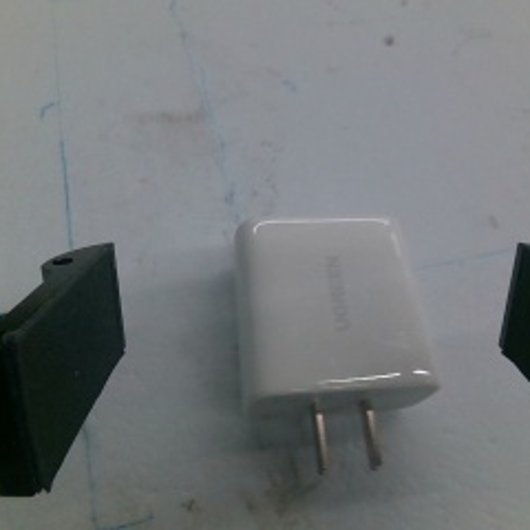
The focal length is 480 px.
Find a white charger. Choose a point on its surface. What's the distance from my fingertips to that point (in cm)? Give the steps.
Where the fingertips would meet: at (310, 296), depth ≈ 11.4 cm
White charger: at (336, 356), depth ≈ 11.1 cm
Ahead = object depth - fingertip depth = 11.1 - 11.4 = -0.3 cm
Right of the fingertips ≈ 0.6 cm
Down from the fingertips ≈ 1.4 cm
Total distance = √(ahead² + right² + down²) = √((-0.3)² + 0.6² + 1.4²) = 1.6 cm
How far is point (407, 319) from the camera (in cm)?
11.8
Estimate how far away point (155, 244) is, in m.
0.15
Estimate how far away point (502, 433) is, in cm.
13.5
